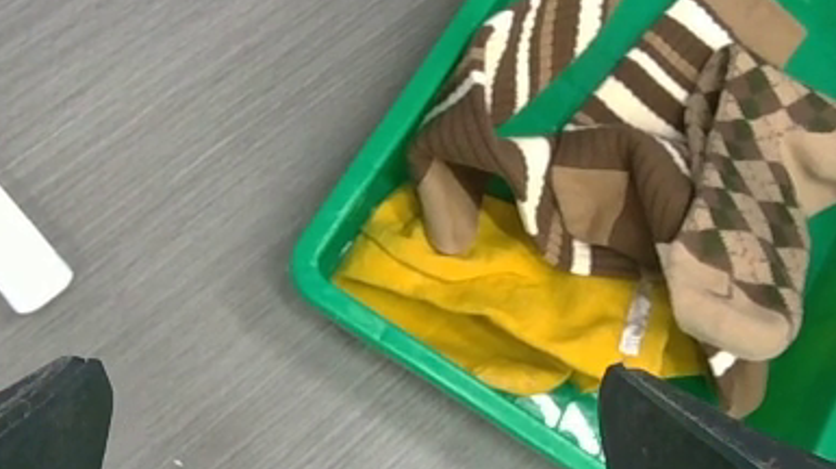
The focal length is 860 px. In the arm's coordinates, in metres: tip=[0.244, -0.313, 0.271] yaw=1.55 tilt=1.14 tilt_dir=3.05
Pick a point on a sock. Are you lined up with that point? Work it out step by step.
Sock: pixel (784, 150)
Where the gripper would land if it went straight down: (279, 453)
Offset right in the image ≈ 0.255 m
Offset up in the image ≈ 0.152 m
Image right, in the arm's axes = (cos(yaw), sin(yaw)) = (cos(1.55), sin(1.55)) = (0.021, 1.000)
Image up, in the arm's axes = (-sin(yaw), cos(yaw)) = (-1.000, 0.021)
Move = offset right * image right + offset up * image up = 0.255 * (0.021, 1.000) + 0.152 * (-1.000, 0.021) = (-0.147, 0.258) m
Target = tip + move = (0.244, -0.313) + (-0.147, 0.258) = (0.097, -0.055) m
Distance to move = sqrt((-0.147)^2 + 0.258^2) = 0.297 m
Lined up (within 0.02 m)? 0.297 >= 0.02, so no
